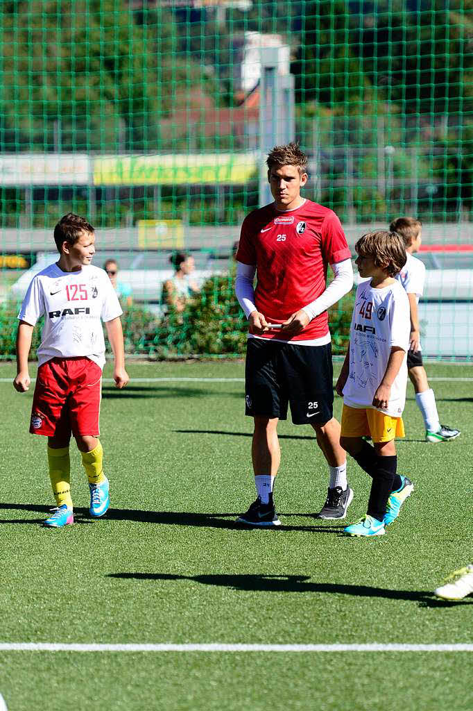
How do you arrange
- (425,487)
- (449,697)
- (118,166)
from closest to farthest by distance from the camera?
(449,697)
(425,487)
(118,166)

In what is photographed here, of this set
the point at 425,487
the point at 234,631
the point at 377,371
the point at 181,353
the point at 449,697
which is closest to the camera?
the point at 449,697

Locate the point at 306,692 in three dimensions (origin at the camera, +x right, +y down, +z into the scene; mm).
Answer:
(228, 1103, 6719)

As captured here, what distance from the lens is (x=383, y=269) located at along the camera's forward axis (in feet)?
33.1

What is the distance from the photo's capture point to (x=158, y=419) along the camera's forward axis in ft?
61.7

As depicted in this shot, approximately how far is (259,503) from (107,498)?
94 cm

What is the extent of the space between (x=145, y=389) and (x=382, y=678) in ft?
52.1

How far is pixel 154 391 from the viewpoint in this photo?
22406 millimetres

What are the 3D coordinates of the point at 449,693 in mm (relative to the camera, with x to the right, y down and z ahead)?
(691, 1099, 6664)

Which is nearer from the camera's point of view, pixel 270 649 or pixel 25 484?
pixel 270 649

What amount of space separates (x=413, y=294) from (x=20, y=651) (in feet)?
27.2

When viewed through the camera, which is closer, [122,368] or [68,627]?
[68,627]

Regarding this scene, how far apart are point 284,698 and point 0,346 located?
2199 cm

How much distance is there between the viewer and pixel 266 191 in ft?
88.2

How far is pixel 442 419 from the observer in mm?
18625

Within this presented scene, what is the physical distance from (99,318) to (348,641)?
4.06m

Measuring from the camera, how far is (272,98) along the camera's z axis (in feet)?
93.8

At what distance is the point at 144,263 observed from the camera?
128 feet

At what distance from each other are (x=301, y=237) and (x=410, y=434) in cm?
651

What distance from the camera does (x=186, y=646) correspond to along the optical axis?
24.6ft

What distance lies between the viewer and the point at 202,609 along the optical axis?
27.4 feet

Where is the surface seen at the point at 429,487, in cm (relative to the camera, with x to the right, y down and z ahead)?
(123, 84, 1308)

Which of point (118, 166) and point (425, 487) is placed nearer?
point (425, 487)
